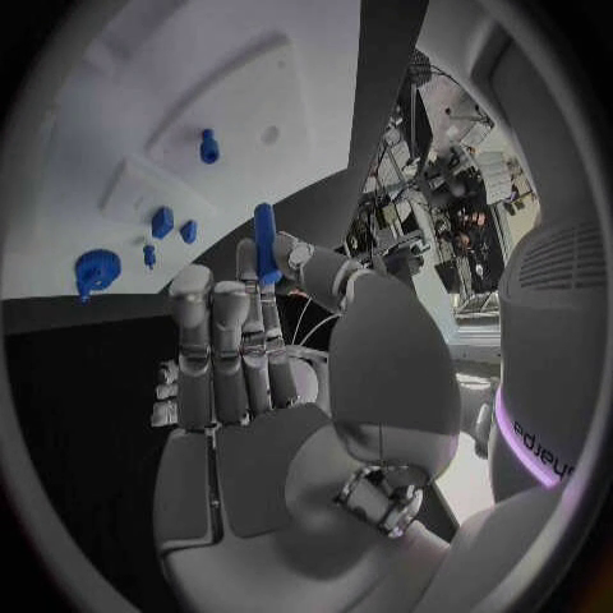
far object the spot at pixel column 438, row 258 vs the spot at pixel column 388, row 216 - The spot at pixel column 438, row 258
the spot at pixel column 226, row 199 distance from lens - 16.7 cm
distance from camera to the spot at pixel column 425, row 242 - 108.5 cm
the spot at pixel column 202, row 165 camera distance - 11.0 cm
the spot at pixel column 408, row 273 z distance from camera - 115.2 cm
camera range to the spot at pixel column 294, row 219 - 28.9 cm
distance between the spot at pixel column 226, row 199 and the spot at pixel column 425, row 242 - 142.2 cm
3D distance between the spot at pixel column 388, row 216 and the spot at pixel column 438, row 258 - 202.0 cm
